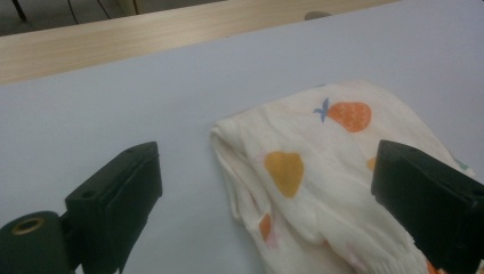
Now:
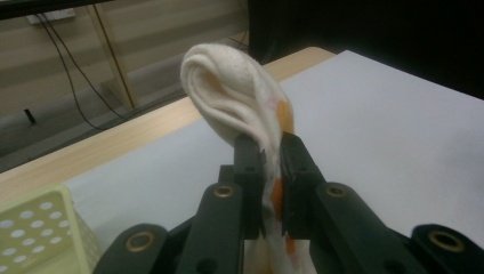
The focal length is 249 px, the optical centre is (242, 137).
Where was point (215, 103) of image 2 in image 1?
moved
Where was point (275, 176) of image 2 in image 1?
moved
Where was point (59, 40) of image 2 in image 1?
out of view
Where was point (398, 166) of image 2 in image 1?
out of view
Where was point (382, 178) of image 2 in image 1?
out of view
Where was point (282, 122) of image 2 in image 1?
moved
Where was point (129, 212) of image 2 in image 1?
[10, 196]
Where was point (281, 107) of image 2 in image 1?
moved
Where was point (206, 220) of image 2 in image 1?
on the gripper
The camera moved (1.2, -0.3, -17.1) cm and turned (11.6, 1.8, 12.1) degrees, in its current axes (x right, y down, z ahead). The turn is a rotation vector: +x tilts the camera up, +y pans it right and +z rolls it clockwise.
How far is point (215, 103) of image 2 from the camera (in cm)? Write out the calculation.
In image 1: it moved, so can't triangulate
Depth by eye ~ 11.0 cm
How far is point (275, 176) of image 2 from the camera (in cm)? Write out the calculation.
In image 1: it moved, so can't triangulate
Depth by eye ~ 9.2 cm
